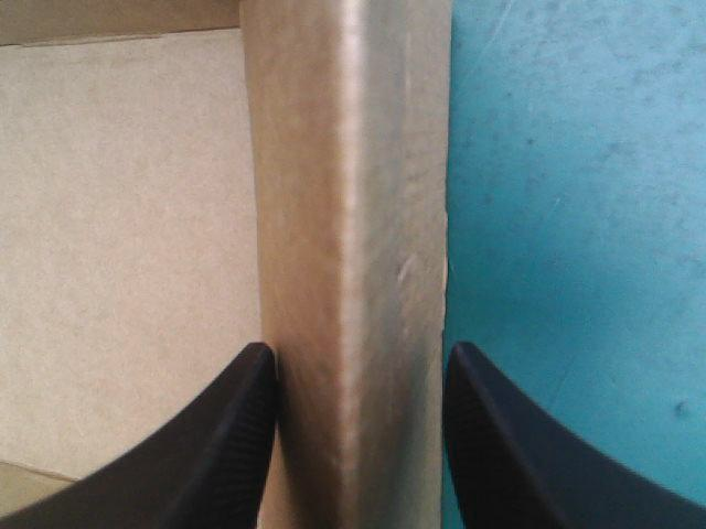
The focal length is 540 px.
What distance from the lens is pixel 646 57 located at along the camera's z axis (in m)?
0.144

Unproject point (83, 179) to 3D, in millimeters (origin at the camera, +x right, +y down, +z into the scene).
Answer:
(-94, -21, 192)

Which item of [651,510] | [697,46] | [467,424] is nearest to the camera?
[651,510]

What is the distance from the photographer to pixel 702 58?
140mm

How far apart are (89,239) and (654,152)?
0.599 ft

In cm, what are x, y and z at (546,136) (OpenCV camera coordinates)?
(5.5, -2.9, 15.5)

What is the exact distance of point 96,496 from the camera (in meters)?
0.065

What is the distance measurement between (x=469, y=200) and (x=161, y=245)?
105 mm

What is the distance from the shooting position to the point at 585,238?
155 mm

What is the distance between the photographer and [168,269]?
189mm

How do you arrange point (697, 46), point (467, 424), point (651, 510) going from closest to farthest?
point (651, 510)
point (467, 424)
point (697, 46)

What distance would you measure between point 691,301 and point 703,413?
32mm

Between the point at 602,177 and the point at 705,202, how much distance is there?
1.01 inches

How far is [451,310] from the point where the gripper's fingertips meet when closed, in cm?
5.7

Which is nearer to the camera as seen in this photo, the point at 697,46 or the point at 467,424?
the point at 467,424

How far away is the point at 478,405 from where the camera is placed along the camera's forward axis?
0.308 feet

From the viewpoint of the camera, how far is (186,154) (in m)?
0.179

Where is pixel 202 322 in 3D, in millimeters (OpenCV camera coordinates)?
(-52, 29, 189)

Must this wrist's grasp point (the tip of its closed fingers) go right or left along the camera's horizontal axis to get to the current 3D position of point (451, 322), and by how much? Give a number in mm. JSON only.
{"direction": "right", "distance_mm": 30}

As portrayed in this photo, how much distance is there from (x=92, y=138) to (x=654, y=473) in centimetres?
20.6

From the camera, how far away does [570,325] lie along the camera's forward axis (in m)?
0.160

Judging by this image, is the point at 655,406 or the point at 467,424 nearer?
the point at 467,424

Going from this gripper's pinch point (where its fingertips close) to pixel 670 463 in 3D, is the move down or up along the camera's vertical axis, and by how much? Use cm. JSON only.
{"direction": "down", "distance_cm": 3.2}

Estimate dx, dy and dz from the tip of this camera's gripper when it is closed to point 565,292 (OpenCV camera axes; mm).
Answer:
(61, -17, 37)

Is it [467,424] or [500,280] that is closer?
[467,424]

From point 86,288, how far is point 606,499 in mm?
186

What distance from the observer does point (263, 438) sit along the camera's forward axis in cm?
10.6
